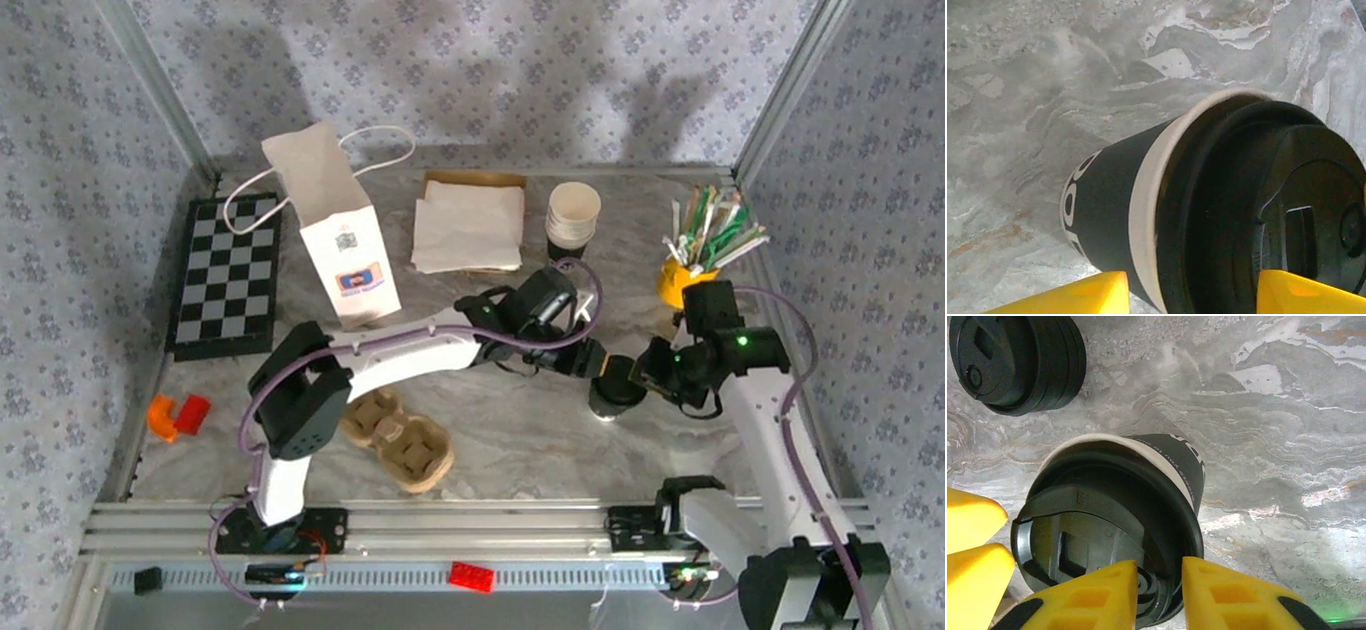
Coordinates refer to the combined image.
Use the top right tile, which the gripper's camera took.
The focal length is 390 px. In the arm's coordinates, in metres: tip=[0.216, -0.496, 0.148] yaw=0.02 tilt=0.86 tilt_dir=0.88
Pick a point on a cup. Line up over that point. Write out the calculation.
Cup: at (1161, 226)
Where the gripper would land: (1162, 286)
Offset right in the image ≈ 0.001 m
Offset up in the image ≈ 0.016 m
Image right, in the arm's axes = (cos(yaw), sin(yaw)) = (cos(0.02), sin(0.02)) = (1.000, 0.020)
Image up, in the arm's axes = (-sin(yaw), cos(yaw)) = (-0.020, 1.000)
Move = offset right * image right + offset up * image up = 0.001 * (1.000, 0.020) + 0.016 * (-0.020, 1.000) = (0.001, 0.016) m
Goal = tip + move = (0.216, -0.496) + (0.001, 0.016) = (0.217, -0.480) m
Distance to move = sqrt(0.001^2 + 0.016^2) = 0.016 m
Lined up already (within 0.02 m)? 0.016 < 0.02, so yes
